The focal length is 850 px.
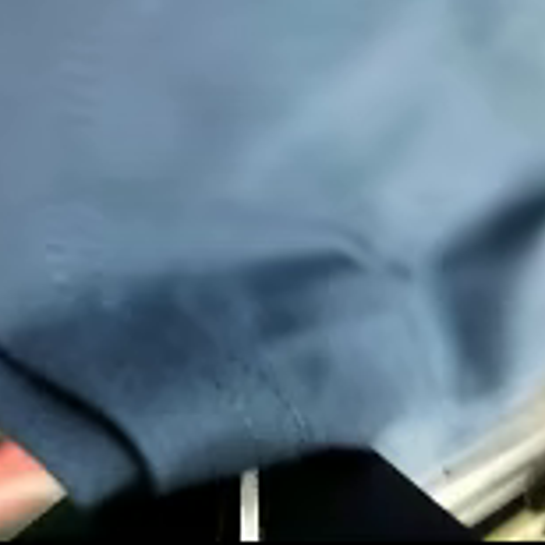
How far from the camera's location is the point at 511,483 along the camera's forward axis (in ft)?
2.214

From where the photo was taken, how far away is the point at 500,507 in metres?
0.741

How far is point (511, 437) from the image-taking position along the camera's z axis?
52.5 centimetres

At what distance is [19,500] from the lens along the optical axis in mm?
239

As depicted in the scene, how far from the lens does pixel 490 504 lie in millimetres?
690

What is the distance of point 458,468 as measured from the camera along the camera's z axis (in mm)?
496
